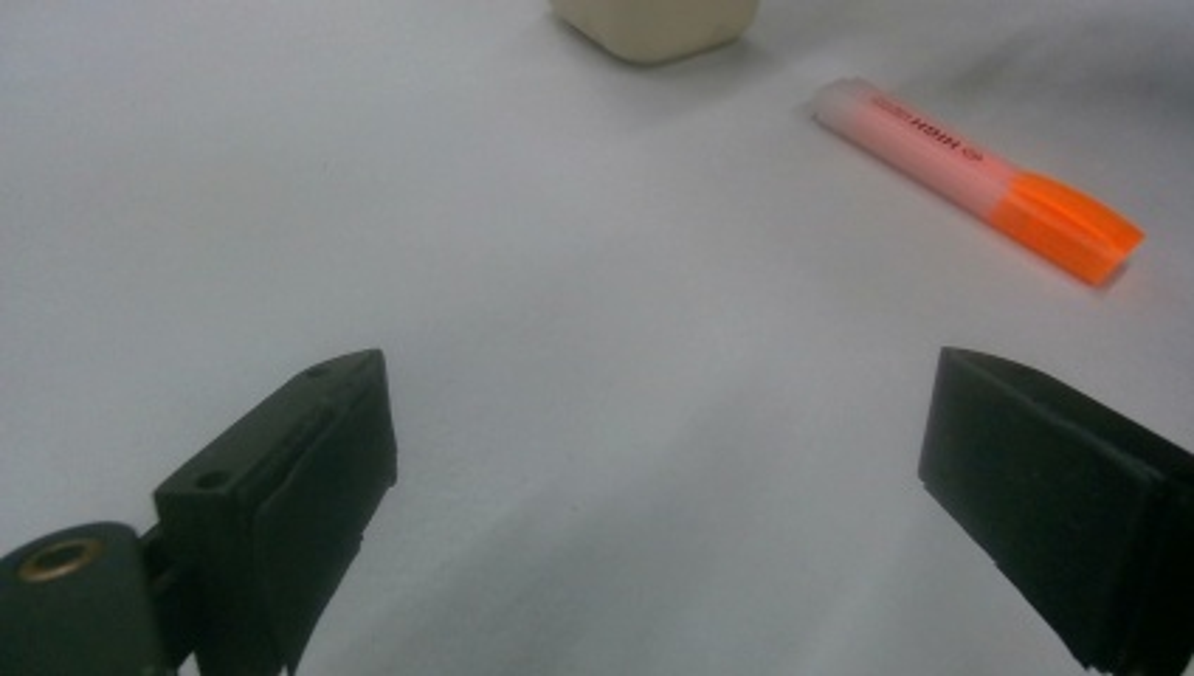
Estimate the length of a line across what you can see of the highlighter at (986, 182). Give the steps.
Physical span ≈ 11.7 cm
Edge pixels: (826, 91), (1125, 261)
Span in the image = √((1125 − 826)² + (261 − 91)²) = 344 px
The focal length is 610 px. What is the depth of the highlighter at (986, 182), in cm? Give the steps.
Depth = focal length × physical span ÷ span in the image = 610 × 11.7 ÷ 344 = 20.7 cm
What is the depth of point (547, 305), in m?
0.18
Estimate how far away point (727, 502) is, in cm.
14.3
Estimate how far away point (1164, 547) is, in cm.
6.0
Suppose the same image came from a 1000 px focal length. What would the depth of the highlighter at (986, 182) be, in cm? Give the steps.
Depth = focal length × physical span ÷ span in the image = 1000 × 11.7 ÷ 344 = 34.0 cm
